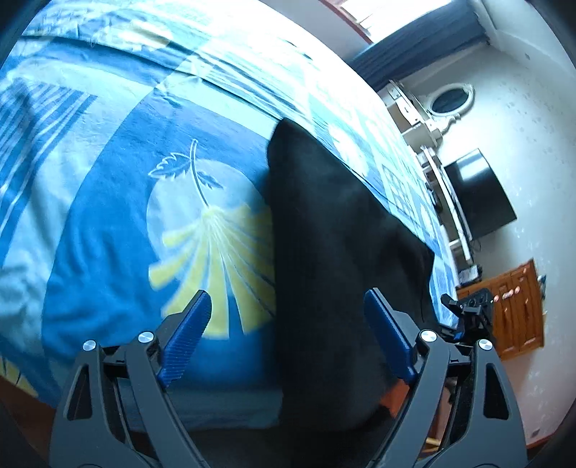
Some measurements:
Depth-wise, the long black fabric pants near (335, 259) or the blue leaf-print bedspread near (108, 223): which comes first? The blue leaf-print bedspread.
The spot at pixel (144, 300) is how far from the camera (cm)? 10.2 cm.
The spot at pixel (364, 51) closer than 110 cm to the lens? No.
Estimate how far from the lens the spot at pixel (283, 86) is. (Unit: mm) 332 mm.
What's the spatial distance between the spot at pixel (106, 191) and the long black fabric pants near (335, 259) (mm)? 168 mm.
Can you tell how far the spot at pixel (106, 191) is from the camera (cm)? 10.5 cm.
